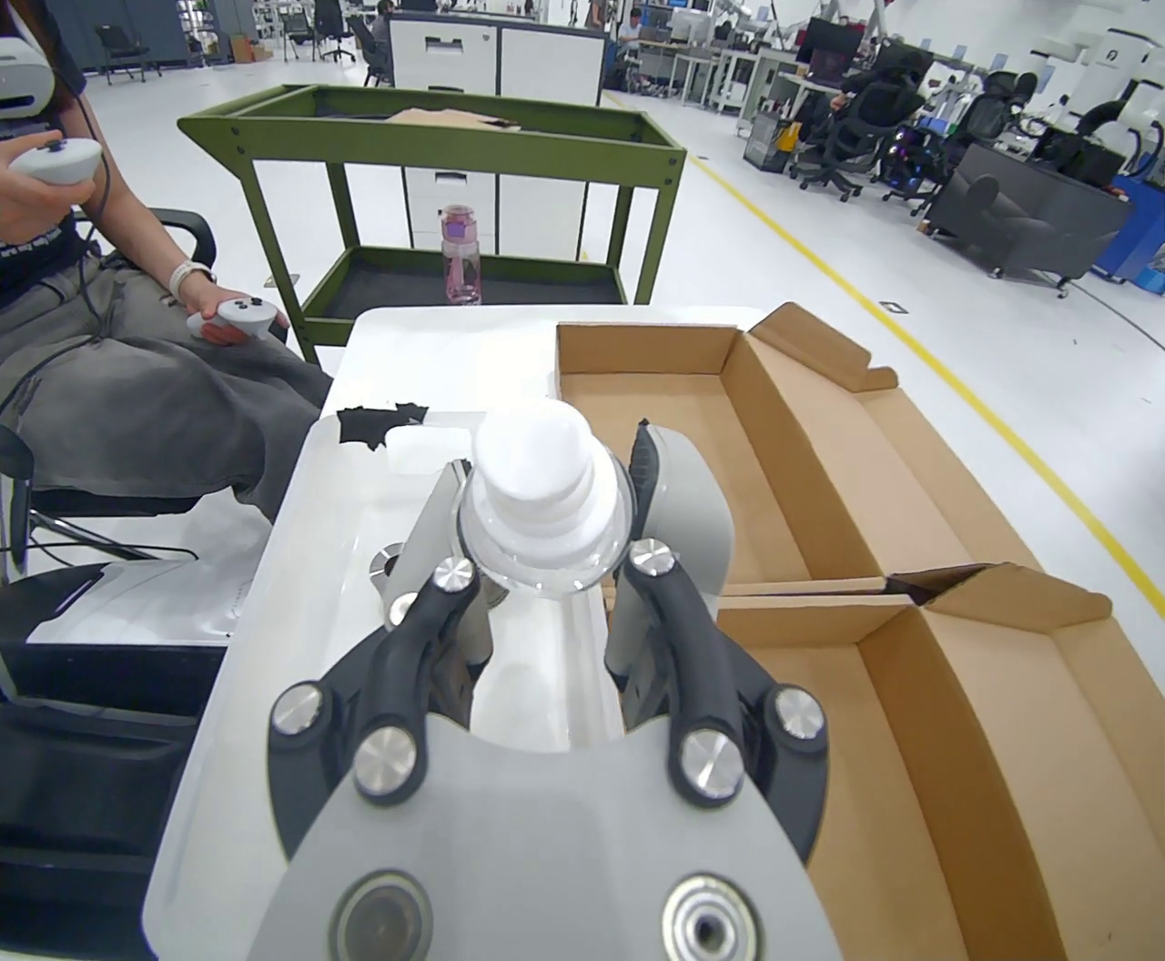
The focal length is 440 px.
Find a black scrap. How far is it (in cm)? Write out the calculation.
Pixel: (369, 420)
Opposite edges: (340, 430), (420, 424)
Apparent span = √((420 - 340)² + (430 - 424)²) = 80 px
Physical span ≈ 6.0 cm
Depth = focal length · physical span / apparent span = 440 · 6.0 / 80 = 33.0 cm
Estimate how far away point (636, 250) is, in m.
2.326
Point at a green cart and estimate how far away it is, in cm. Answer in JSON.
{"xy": [437, 136], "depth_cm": 59.8}
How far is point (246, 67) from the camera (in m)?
4.353
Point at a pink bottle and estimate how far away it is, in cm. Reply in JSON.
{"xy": [460, 256], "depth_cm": 84.4}
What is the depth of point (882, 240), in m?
2.803
